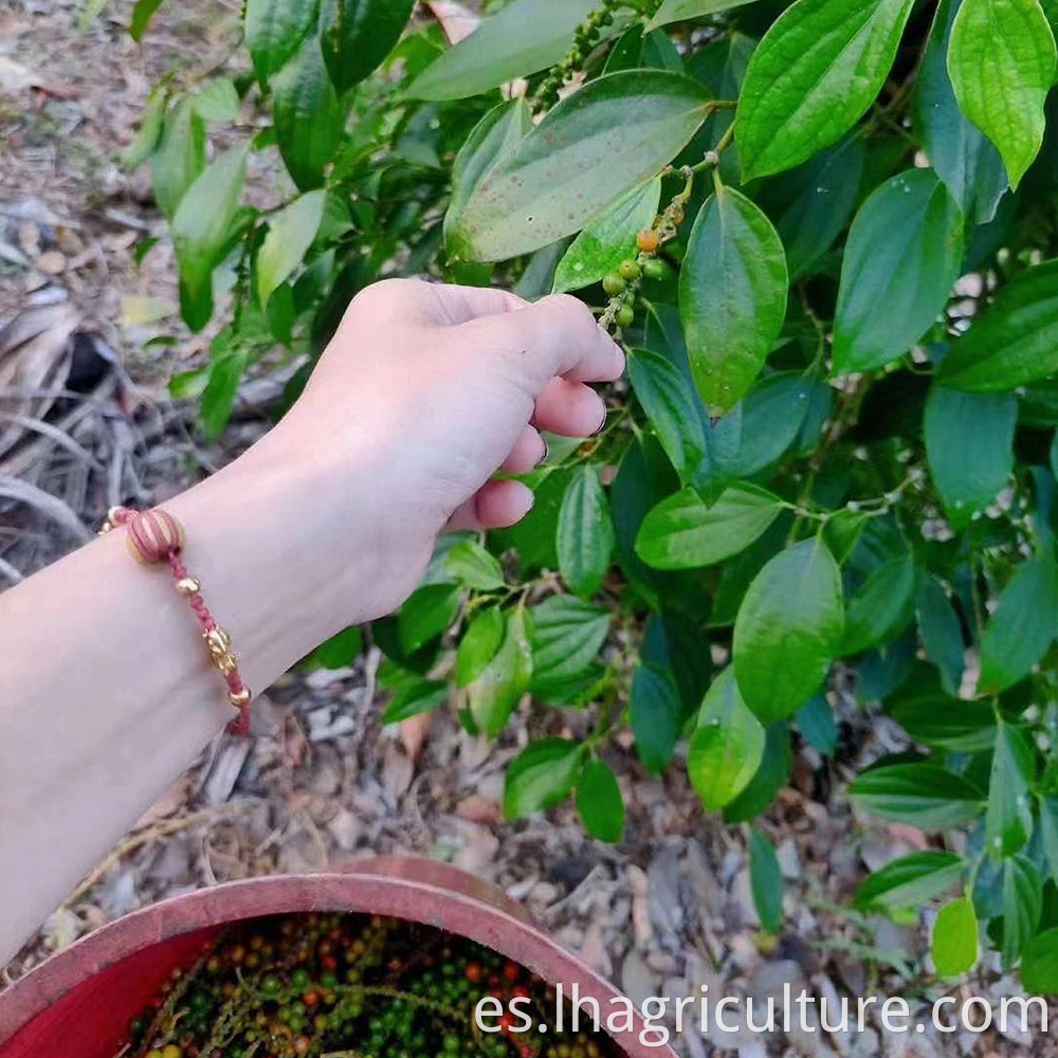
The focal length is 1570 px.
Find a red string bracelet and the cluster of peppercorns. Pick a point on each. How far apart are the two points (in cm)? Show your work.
Red string bracelet: at (167, 549), depth ≈ 38.7 cm
Cluster of peppercorns: at (641, 265), depth ≈ 36.8 cm
Gap in the image plane ≈ 13.4 cm
Depth gap = 38.7 − 36.8 = 1.9 cm
Straight-line distance = √(gap in the image plane² + depth gap²) = √(13.4² + 1.9²) = 13.5 cm
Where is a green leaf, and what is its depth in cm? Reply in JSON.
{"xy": [579, 163], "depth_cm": 37.8}
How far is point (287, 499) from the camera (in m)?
0.408
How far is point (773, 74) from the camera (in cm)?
33.9
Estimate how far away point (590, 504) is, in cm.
47.3
